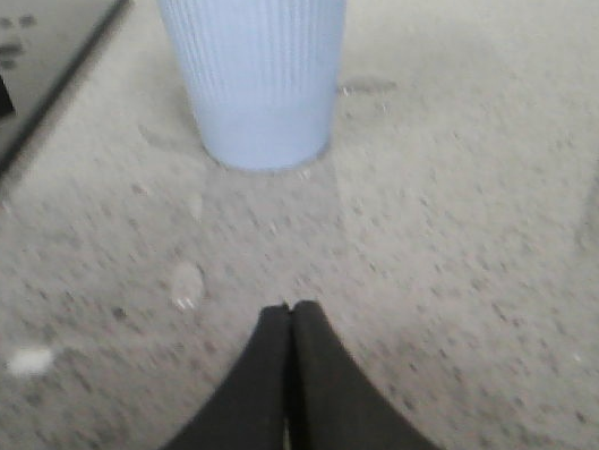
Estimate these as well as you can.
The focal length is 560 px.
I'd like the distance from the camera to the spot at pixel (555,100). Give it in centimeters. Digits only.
28.3

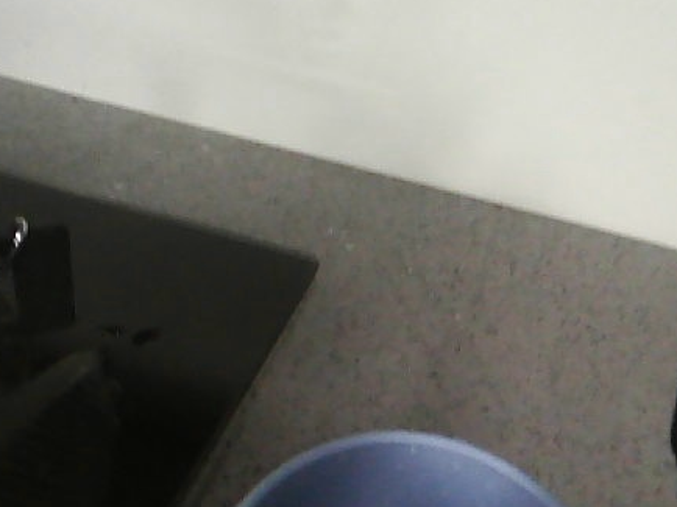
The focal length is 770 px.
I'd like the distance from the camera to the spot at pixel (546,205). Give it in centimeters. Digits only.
44.7

